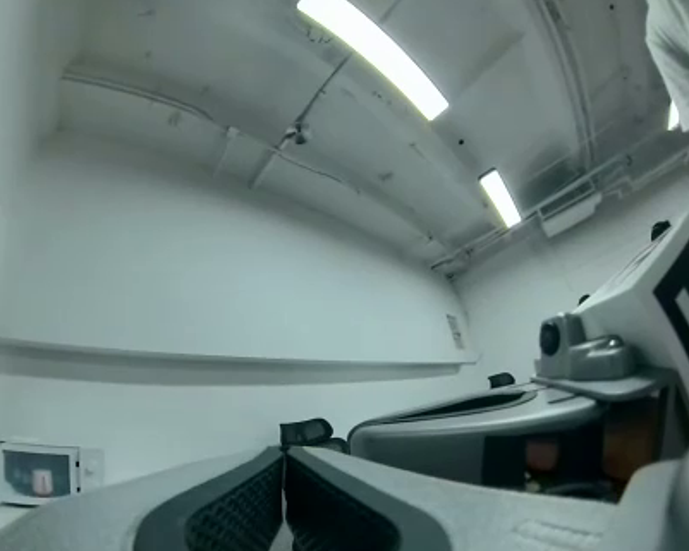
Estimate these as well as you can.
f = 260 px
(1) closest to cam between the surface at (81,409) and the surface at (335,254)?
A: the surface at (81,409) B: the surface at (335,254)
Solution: A
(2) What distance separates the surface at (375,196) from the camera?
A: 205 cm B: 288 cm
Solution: B
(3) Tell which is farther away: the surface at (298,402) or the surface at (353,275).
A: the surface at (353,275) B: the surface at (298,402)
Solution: A
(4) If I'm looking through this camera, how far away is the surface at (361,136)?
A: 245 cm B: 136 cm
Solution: A
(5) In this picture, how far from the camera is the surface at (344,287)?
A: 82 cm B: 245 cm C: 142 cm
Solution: B
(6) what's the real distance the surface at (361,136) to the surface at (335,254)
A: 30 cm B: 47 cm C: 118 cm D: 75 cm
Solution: C
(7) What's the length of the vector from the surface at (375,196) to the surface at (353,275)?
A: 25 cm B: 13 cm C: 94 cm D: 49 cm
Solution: C
